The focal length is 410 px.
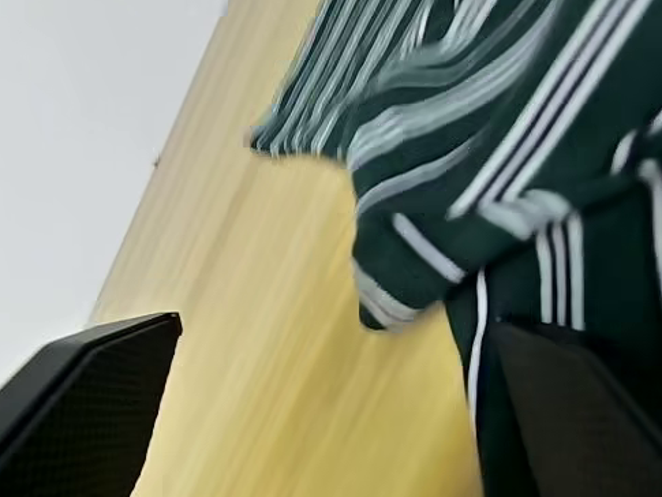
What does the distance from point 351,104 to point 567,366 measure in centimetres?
18.6

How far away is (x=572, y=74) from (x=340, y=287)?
0.326 ft

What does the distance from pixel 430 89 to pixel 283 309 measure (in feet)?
0.371

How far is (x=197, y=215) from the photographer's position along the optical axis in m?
0.389

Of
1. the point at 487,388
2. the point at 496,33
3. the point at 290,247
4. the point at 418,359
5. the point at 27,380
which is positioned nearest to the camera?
the point at 27,380

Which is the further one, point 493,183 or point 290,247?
point 290,247

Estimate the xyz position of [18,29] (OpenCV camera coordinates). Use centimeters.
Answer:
(-45.7, -31.9, 61.9)

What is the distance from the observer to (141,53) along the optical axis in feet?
2.303

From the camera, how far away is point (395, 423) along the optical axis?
0.383 ft

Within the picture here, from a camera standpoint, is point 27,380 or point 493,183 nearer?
point 27,380

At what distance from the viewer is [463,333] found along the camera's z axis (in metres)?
0.113

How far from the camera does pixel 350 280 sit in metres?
0.162

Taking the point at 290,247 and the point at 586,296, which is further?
the point at 290,247

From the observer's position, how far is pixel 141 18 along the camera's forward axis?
2.267 feet

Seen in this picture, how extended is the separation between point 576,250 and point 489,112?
0.061m

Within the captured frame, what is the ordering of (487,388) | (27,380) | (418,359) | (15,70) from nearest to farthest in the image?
(27,380)
(487,388)
(418,359)
(15,70)

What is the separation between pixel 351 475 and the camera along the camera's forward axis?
0.398 feet

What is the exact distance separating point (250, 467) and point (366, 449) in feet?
0.217

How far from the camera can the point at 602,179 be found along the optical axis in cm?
9.9

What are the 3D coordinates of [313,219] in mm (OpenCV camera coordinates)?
(-9, -14, 207)

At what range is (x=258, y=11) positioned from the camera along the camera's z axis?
50.1 cm

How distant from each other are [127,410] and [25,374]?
1.9cm

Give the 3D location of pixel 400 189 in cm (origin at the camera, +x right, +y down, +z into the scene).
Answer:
(2.6, -2.2, 15.7)
